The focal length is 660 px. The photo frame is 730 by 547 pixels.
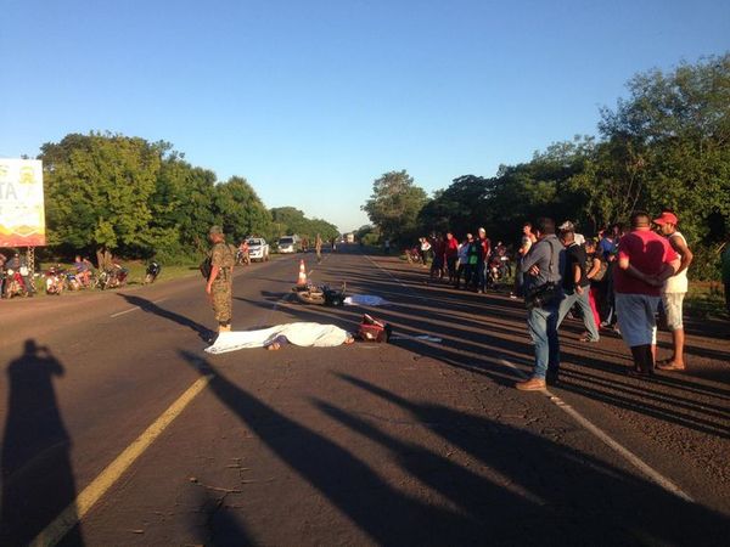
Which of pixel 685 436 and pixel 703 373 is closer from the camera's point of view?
pixel 685 436

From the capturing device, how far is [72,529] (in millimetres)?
3982

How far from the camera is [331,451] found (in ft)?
17.6

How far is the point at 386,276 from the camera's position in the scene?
3000 centimetres

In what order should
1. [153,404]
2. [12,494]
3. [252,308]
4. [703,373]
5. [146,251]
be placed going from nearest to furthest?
[12,494], [153,404], [703,373], [252,308], [146,251]

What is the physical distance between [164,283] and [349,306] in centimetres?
1444

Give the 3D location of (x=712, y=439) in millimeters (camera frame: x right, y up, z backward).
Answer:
(3014, -1441, -5730)

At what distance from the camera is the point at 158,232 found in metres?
43.5

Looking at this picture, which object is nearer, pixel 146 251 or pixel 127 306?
pixel 127 306

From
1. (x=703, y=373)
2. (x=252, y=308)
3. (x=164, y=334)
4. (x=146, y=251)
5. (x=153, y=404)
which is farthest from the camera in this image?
(x=146, y=251)

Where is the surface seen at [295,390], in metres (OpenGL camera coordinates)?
(-0.79, -1.32, -7.45)

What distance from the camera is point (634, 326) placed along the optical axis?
8.03 metres

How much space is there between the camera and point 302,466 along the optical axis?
16.5ft

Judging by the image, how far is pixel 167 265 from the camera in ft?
172

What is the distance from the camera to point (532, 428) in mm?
6004

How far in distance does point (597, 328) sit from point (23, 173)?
24.5 meters

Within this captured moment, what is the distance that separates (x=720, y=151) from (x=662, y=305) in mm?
20053

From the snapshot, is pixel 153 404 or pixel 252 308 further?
pixel 252 308

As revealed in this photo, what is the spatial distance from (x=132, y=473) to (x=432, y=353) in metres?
5.67

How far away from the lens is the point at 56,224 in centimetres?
4069

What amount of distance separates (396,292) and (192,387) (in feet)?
44.1

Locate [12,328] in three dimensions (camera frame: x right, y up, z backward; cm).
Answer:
(-745, -117, -1397)

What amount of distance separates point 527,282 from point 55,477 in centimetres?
521
